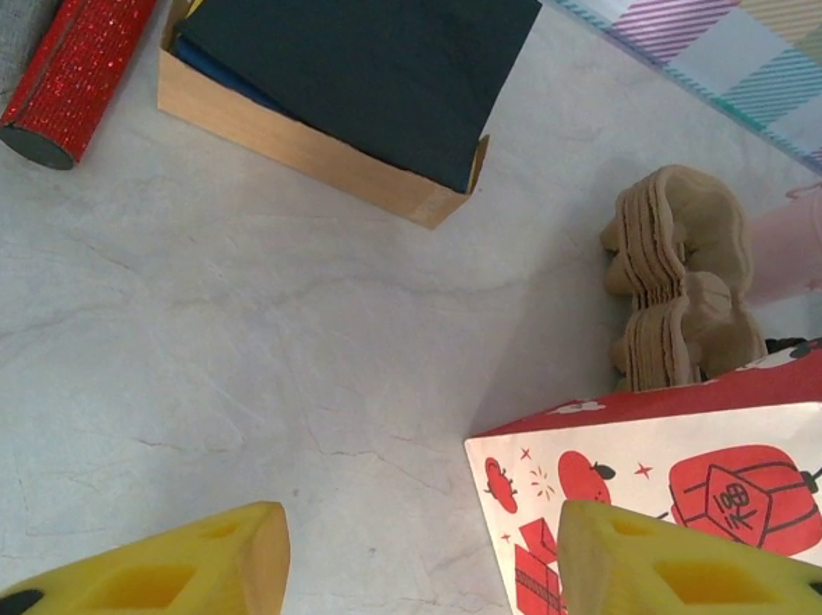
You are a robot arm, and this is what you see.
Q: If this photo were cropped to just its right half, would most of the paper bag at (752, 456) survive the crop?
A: Yes.
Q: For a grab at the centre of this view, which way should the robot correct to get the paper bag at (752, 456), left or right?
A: Right.
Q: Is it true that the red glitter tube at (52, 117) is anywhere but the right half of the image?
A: Yes.
